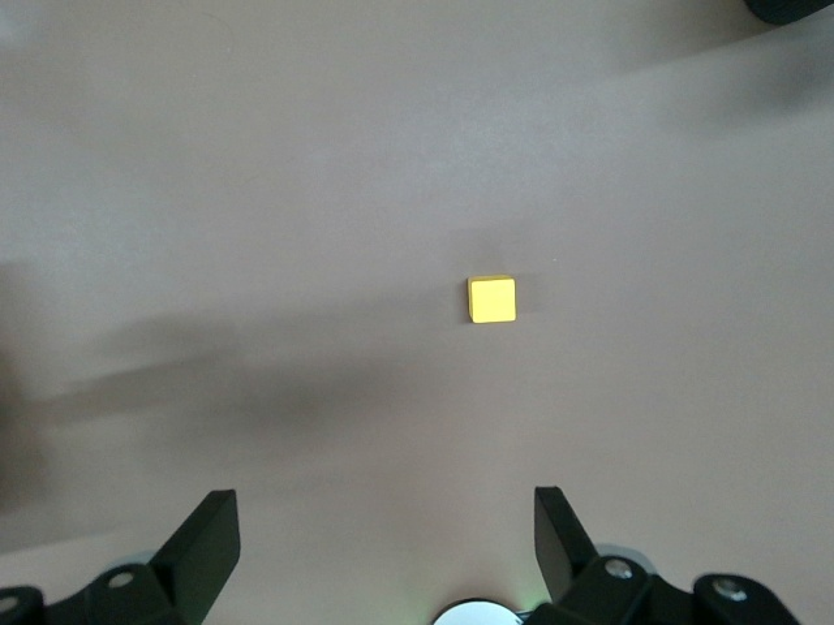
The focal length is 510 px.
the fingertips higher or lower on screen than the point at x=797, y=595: higher
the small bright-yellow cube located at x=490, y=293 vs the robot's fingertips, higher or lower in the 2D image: higher
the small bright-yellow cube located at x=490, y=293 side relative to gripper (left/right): right
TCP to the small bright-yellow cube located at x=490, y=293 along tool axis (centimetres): 42.7
